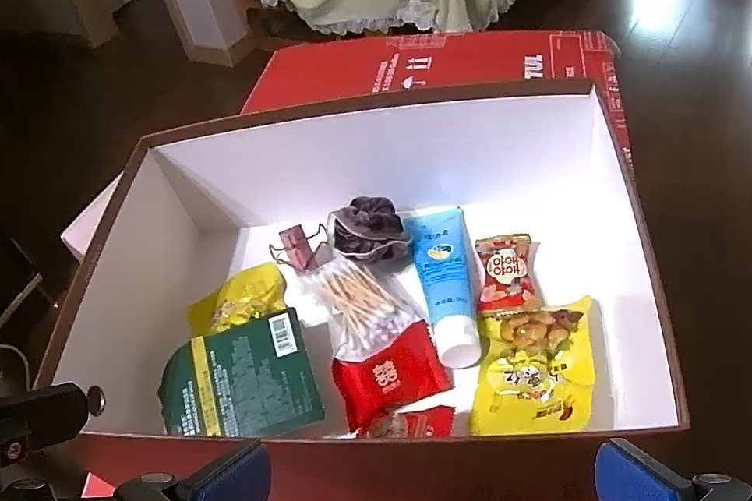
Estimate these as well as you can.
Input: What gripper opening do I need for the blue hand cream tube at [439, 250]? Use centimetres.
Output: 3.2
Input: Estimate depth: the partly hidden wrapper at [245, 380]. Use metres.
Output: 0.362
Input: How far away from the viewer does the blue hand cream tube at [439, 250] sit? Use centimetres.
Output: 42.4
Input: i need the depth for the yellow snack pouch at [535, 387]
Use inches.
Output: 13.9
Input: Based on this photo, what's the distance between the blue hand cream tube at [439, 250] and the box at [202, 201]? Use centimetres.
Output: 20.8
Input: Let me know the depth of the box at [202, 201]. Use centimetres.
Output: 46.0
